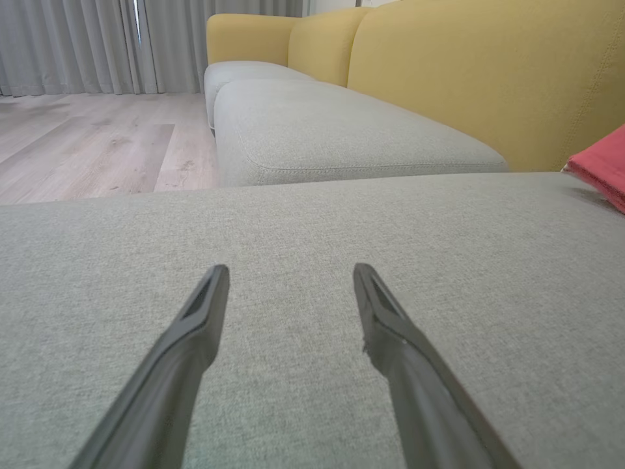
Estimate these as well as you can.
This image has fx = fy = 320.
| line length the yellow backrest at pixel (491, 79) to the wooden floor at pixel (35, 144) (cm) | 202.8 |
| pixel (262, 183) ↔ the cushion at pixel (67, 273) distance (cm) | 36.2 |
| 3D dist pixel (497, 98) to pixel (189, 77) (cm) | 314.9 |
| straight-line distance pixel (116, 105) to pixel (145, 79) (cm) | 74.7 |
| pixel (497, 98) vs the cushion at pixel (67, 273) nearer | cushion at pixel (67, 273) |
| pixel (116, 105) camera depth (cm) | 244.0 |
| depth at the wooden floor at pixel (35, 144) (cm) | 154.9 |
